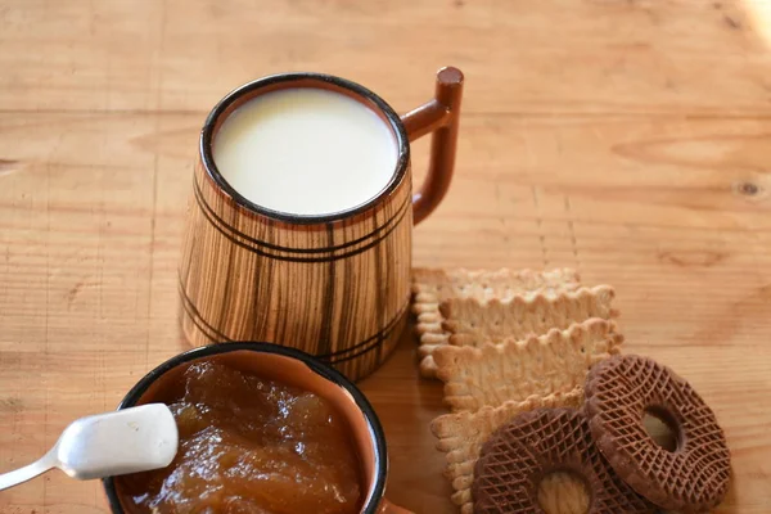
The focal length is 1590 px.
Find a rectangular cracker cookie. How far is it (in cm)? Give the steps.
Position in the image: (522, 364)
Edges: (442, 381), (622, 341)
Apparent size = sqrt((622 - 442)^2 + (381 - 341)^2) = 184 px
Real size ≈ 6.8 cm
Distance from the camera = focal length * real size / apparent size = 1590 * 6.8 / 184 = 58.8 cm
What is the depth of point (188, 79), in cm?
68.4
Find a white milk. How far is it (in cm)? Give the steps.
Position in the image: (306, 152)
Edges: (213, 147), (396, 156)
Apparent size = sqrt((396 - 213)^2 + (156 - 147)^2) = 183 px
Real size ≈ 6.3 cm
Distance from the camera = focal length * real size / apparent size = 1590 * 6.3 / 183 = 54.7 cm
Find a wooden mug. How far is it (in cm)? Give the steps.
Position in the image: (312, 253)
Edges: (192, 343), (461, 89)
Apparent size = sqrt((461 - 192)^2 + (343 - 89)^2) = 370 px
Real size ≈ 12.8 cm
Distance from the camera = focal length * real size / apparent size = 1590 * 12.8 / 370 = 55.0 cm
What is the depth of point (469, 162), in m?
0.671
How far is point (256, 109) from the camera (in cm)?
56.1
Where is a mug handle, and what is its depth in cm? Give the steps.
Position in the image: (440, 141)
Edges: (424, 219), (447, 67)
Apparent size = sqrt((447 - 424)^2 + (219 - 67)^2) = 154 px
Real size ≈ 5.5 cm
Distance from the camera = focal length * real size / apparent size = 1590 * 5.5 / 154 = 56.8 cm
